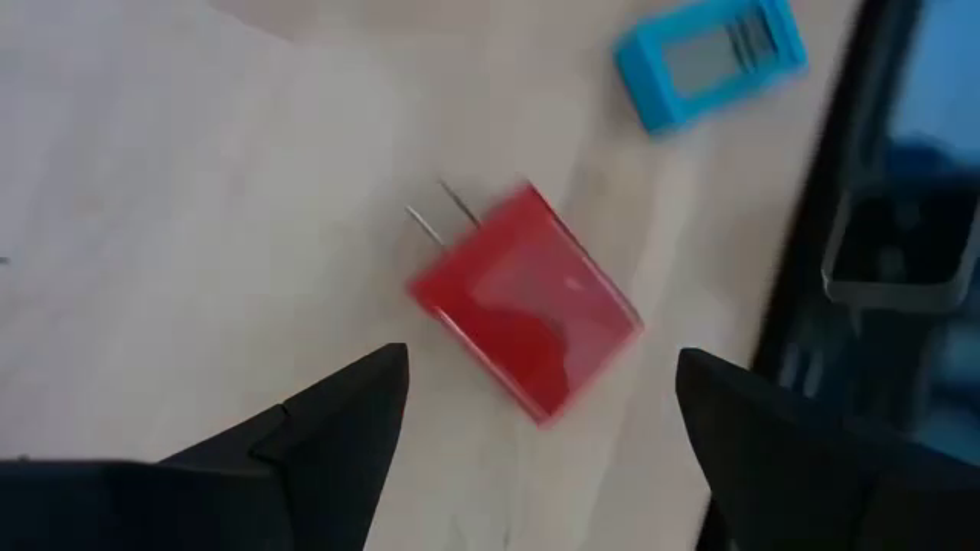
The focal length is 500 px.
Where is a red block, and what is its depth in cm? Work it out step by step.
Position in the image: (525, 300)
Endpoints: (467, 235), (599, 367)
Apparent size = sqrt((599 - 467)^2 + (367 - 235)^2) = 187 px
Physical size: about 5.4 cm
Distance = focal length * physical size / apparent size = 500 * 5.4 / 187 = 14.4 cm
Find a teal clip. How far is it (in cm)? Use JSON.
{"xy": [709, 57], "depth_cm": 17.1}
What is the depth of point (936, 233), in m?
0.154
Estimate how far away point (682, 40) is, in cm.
16.9
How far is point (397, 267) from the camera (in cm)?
15.5
